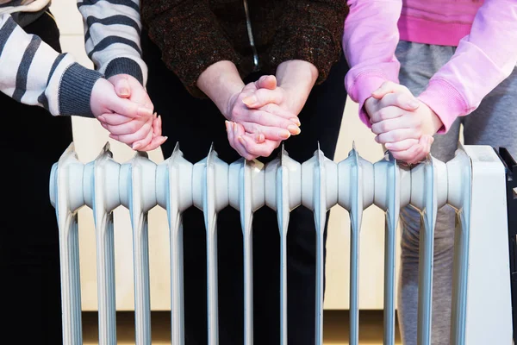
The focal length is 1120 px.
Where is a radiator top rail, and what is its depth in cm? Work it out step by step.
Location: (260, 181)
Opposite edges: (50, 181), (467, 181)
Apparent size = 467 - 50 = 417 px
Real size ~ 52.9 cm
Distance = focal length * real size / apparent size = 1120 * 52.9 / 417 = 142.1 cm
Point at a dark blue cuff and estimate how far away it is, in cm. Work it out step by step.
Location: (77, 90)
Opposite edges: (71, 114), (82, 65)
Apparent size = sqrt((82 - 71)**2 + (114 - 65)**2) = 50 px
Real size ~ 6.3 cm
Distance = focal length * real size / apparent size = 1120 * 6.3 / 50 = 141.1 cm
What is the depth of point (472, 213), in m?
1.407
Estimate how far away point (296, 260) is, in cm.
162.6
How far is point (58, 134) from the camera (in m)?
1.658
